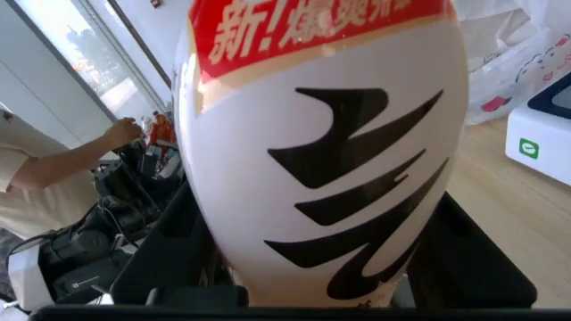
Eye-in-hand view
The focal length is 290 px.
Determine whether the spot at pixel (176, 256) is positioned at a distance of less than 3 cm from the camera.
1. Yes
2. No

2

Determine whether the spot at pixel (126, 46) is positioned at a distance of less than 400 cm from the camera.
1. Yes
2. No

1

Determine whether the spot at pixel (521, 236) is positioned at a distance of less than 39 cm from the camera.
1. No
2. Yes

2

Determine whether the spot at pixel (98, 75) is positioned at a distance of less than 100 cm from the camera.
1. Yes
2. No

2

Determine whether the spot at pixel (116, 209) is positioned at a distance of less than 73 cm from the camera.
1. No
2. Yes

2

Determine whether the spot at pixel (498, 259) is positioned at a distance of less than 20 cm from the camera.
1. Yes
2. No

1

